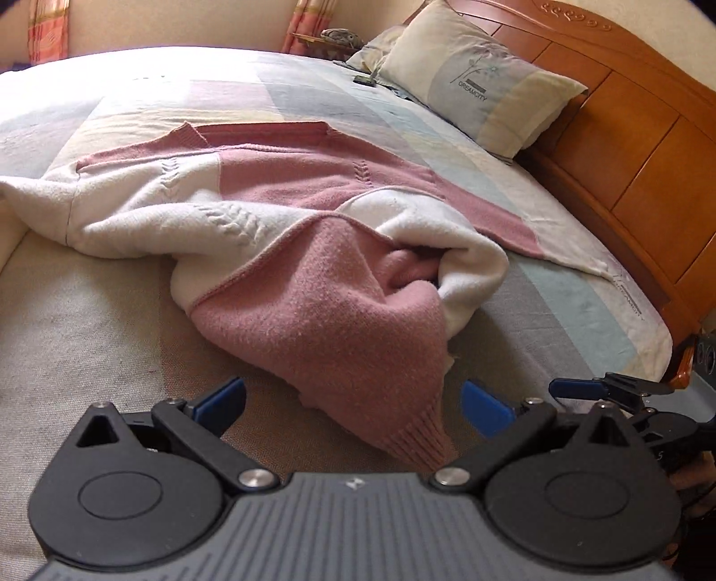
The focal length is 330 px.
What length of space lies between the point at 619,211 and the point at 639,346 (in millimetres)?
427

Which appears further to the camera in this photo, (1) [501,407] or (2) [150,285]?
(2) [150,285]

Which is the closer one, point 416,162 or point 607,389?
point 607,389

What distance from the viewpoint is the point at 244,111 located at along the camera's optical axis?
472 millimetres

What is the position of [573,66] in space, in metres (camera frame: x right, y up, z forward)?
(0.670, 0.722, 0.663)

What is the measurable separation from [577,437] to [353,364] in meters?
0.10

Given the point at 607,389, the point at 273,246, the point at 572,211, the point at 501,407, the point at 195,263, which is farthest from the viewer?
the point at 572,211

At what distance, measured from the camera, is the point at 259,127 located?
0.39m

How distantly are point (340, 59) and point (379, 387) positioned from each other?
196.9 cm

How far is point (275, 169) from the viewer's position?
1.132ft

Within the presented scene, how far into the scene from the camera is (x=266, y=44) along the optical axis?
173.8 cm

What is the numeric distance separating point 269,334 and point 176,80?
2.325 ft

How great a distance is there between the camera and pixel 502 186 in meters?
0.62

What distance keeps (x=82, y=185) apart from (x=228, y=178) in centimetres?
15.2

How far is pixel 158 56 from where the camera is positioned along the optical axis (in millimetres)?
706

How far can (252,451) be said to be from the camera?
0.539 feet

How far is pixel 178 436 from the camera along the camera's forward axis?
2.83 inches

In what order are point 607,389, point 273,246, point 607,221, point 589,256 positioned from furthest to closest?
point 607,221
point 589,256
point 607,389
point 273,246

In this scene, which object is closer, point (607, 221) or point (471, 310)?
point (471, 310)

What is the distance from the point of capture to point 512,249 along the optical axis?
41.5cm

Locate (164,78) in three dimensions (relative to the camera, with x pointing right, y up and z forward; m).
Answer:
(-0.421, 0.495, 0.526)

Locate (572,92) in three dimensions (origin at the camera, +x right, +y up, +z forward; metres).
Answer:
(0.569, 0.549, 0.607)

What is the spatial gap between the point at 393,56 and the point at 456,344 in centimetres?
113.0
